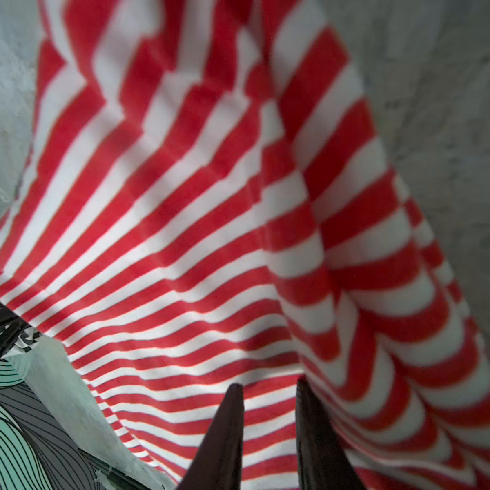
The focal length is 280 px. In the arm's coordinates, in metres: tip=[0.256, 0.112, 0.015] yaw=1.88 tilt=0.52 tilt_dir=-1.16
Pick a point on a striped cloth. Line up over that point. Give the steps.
Striped cloth: at (149, 279)
Spot straight below the gripper: (270, 385)
Gap right in the picture ~ -0.048 m
Gap up in the picture ~ 0.030 m
Picture right, in the arm's axes = (cos(yaw), sin(yaw)) = (cos(1.88), sin(1.88)) = (-0.304, 0.953)
Picture up, in the arm's axes = (-sin(yaw), cos(yaw)) = (-0.953, -0.304)
Move = gap right * picture right + gap up * picture up = -0.048 * (-0.304, 0.953) + 0.030 * (-0.953, -0.304) = (-0.014, -0.055) m
Target = tip + move = (0.256, 0.112) + (-0.014, -0.055) = (0.242, 0.057) m
Distance to move = sqrt((-0.014)**2 + (-0.055)**2) = 0.057 m
Lined up before moving (within 0.02 m)? 0.057 >= 0.02, so no
